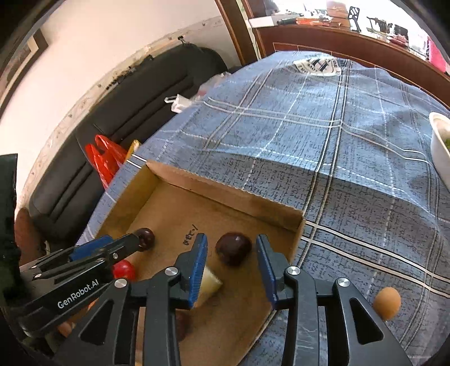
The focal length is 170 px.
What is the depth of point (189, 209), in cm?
18.9
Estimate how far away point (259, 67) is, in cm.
31.9
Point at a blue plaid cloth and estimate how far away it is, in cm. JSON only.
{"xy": [338, 147], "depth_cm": 16.5}
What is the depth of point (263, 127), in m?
0.23
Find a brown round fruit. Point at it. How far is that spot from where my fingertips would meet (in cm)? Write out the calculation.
Where the fingertips would meet: pixel (230, 241), depth ≈ 12.9 cm
Brown round fruit: pixel (233, 247), depth ≈ 13.3 cm
Forward = object depth − fingertip depth = 13.3 − 12.9 = 0.4 cm
Right of the fingertips ≈ 0.2 cm
Down from the fingertips ≈ 0.6 cm
Distance = √(forward² + right² + down²) = √(0.4² + 0.2² + 0.6²) = 0.7 cm
